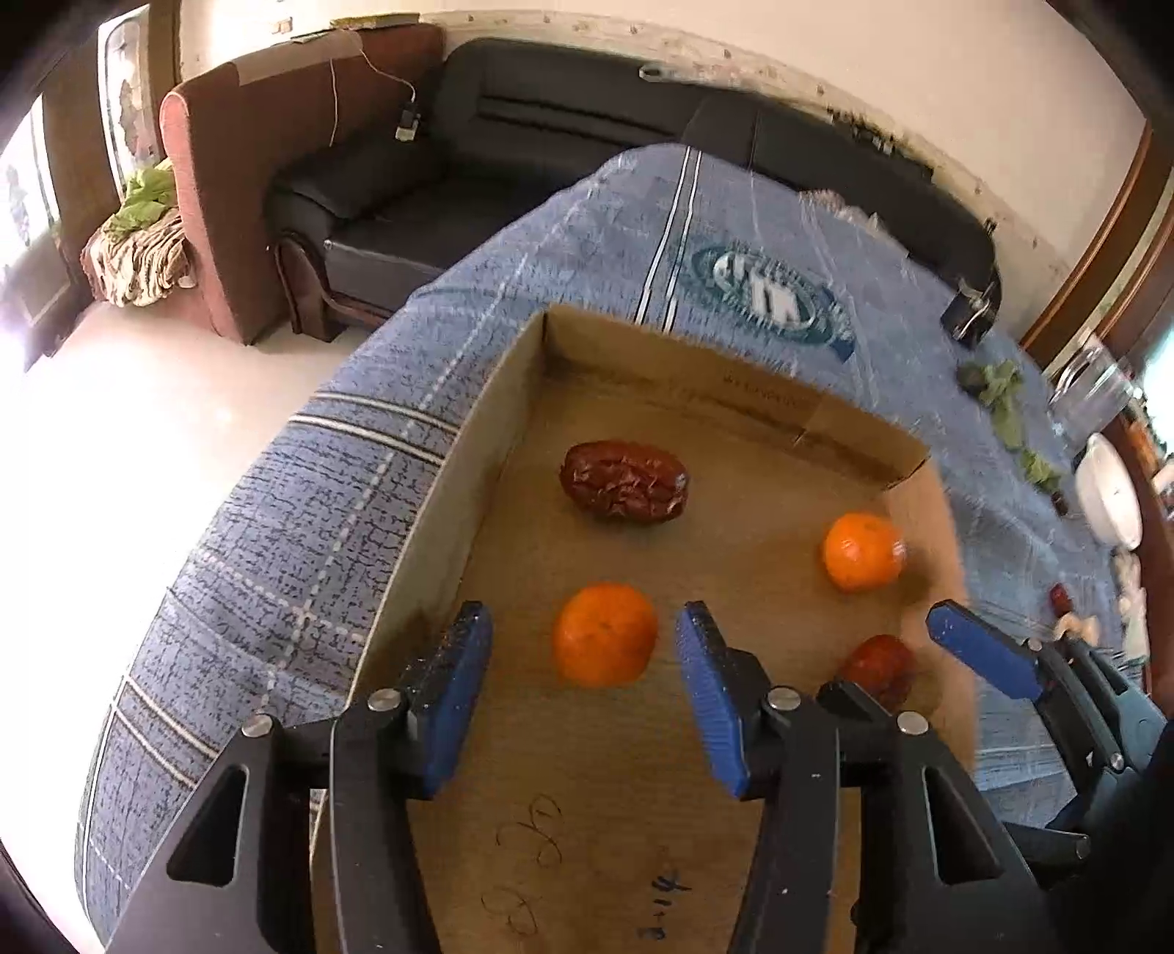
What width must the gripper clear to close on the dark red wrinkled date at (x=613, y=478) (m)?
0.027 m.
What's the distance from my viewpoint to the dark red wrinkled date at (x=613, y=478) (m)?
0.152 m.
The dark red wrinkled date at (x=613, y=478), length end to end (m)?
0.044 m.
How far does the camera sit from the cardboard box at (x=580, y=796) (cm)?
11.3 cm.
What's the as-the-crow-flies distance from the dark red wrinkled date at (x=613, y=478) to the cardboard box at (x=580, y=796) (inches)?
4.1 in.
